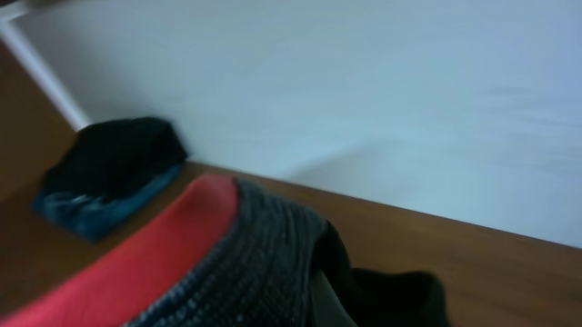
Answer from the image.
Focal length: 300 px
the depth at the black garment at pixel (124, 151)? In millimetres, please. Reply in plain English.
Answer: Relative to the camera, the black garment at pixel (124, 151) sits at a depth of 574 mm.
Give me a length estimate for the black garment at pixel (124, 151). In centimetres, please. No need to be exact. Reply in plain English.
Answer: Tip to tip, the black garment at pixel (124, 151) measures about 29 cm.
